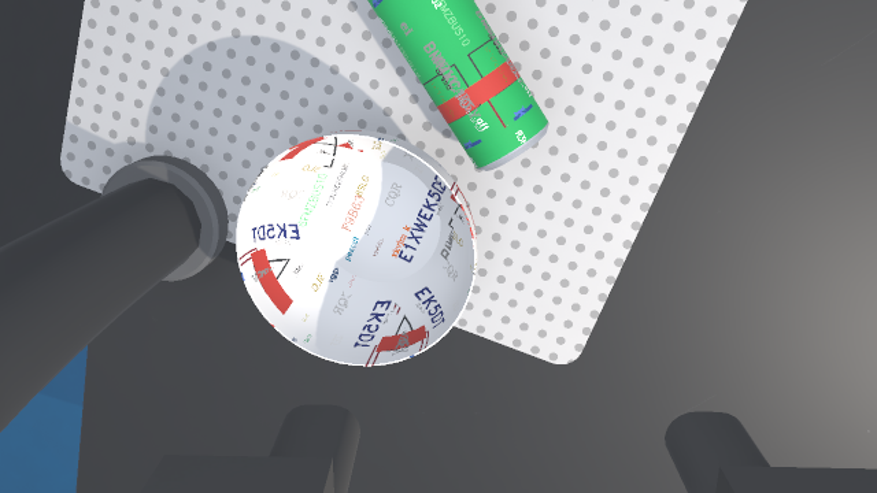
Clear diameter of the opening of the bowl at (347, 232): 147 mm
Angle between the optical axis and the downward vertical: 21°
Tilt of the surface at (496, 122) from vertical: 83°
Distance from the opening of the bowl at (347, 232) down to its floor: 68 mm
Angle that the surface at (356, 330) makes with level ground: 68°
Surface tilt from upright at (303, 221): 45°
